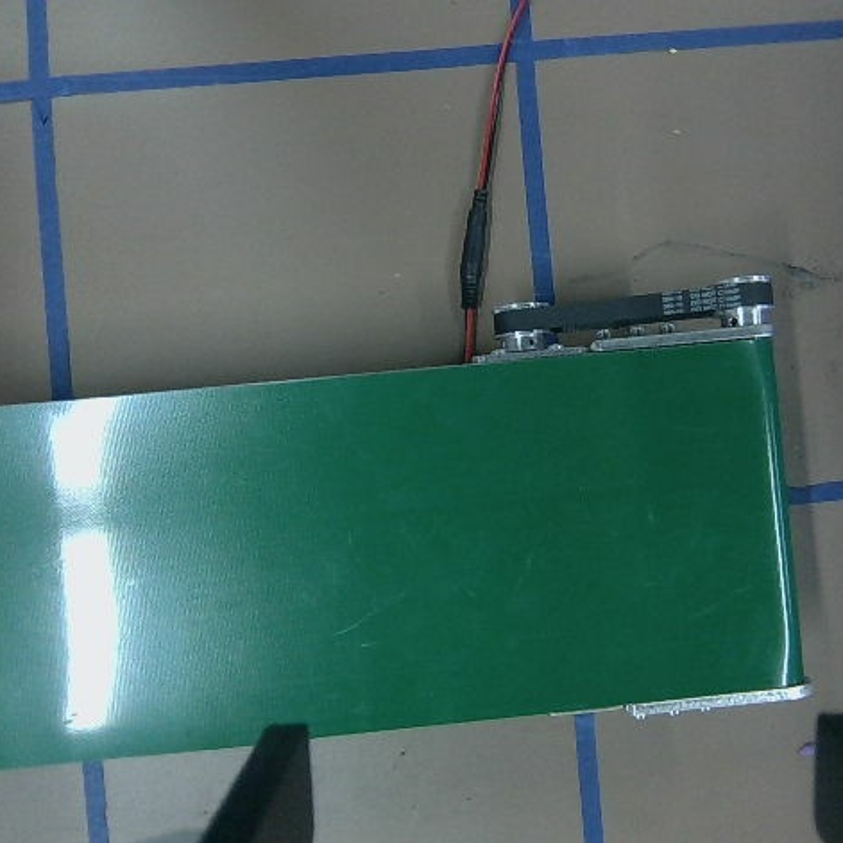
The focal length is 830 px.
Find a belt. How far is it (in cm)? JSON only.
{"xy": [346, 573], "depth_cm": 34.8}
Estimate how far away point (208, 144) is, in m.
0.413
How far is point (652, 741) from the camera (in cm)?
42.1
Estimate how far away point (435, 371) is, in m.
0.352
